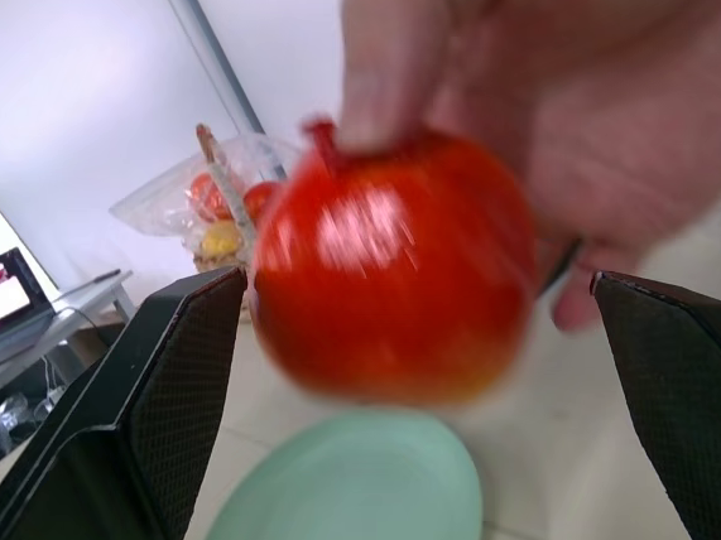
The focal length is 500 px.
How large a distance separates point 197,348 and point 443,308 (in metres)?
0.04

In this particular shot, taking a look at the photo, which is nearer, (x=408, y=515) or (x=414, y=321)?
(x=414, y=321)

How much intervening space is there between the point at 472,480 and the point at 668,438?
0.23 meters

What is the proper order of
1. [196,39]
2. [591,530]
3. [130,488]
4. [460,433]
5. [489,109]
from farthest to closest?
[196,39], [460,433], [591,530], [489,109], [130,488]

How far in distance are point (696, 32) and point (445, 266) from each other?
2.76 inches

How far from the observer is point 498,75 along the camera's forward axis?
11.7cm

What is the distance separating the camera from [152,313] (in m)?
0.07

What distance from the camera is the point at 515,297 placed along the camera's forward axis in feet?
0.33

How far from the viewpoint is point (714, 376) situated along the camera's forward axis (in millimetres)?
69

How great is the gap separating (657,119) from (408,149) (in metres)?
0.06

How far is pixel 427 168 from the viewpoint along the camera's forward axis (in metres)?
0.09

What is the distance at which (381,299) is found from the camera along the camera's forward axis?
90mm

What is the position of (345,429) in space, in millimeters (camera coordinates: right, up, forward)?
(-12, -123, 387)

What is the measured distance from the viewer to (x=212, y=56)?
87.9 cm

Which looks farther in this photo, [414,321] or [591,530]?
[591,530]

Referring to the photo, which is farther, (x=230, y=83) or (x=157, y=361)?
(x=230, y=83)

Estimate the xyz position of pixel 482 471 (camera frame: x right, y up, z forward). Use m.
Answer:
(0.078, -0.128, 0.320)

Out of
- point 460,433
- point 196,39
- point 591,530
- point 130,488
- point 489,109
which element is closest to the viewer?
point 130,488

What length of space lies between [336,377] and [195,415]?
1.28 inches

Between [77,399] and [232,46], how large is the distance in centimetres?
91.2

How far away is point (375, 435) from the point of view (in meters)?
0.37

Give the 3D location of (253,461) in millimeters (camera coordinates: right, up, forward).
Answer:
(-95, -169, 441)

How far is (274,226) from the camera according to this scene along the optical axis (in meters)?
0.10
